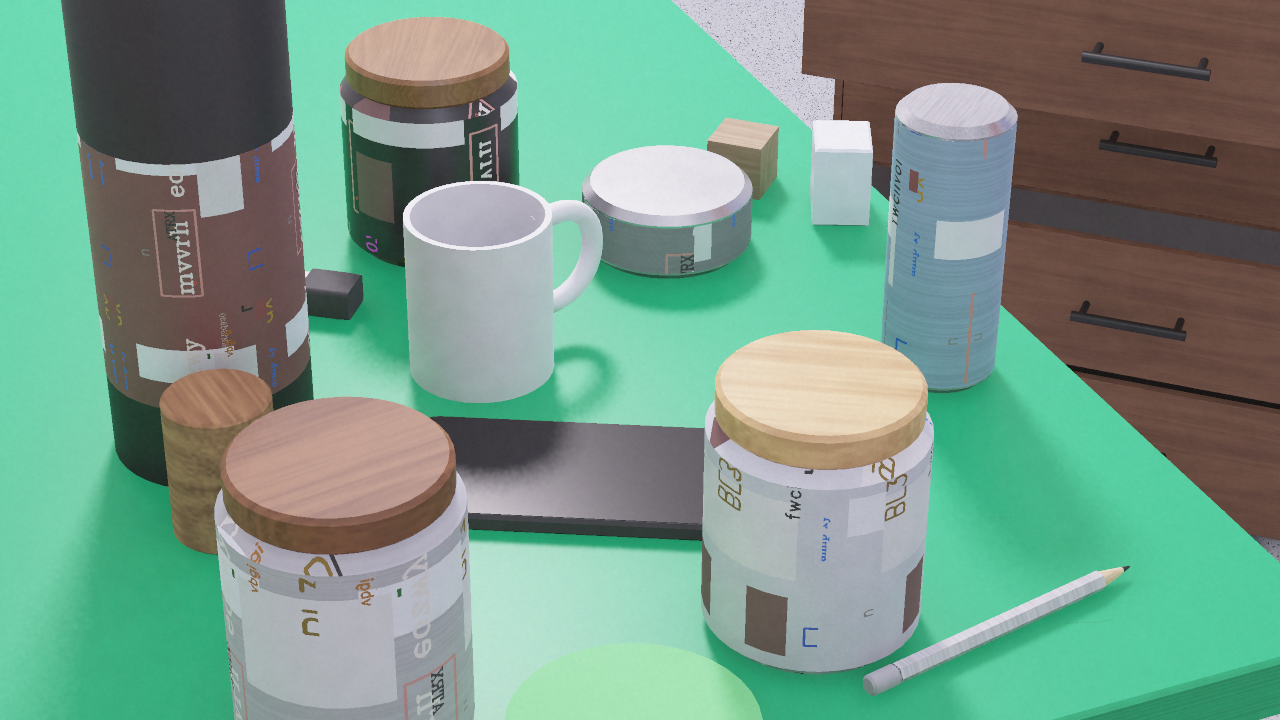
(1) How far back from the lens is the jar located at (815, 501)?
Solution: roughly 919 millimeters
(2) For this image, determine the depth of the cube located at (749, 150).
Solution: roughly 1295 millimeters
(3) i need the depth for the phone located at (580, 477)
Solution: roughly 1069 millimeters
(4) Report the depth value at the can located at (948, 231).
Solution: roughly 1097 millimeters
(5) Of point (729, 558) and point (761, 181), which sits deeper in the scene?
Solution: point (761, 181)
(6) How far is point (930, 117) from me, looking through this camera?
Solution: roughly 1083 millimeters
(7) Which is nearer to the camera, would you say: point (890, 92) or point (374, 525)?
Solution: point (374, 525)
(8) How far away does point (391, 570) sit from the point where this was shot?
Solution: roughly 855 millimeters
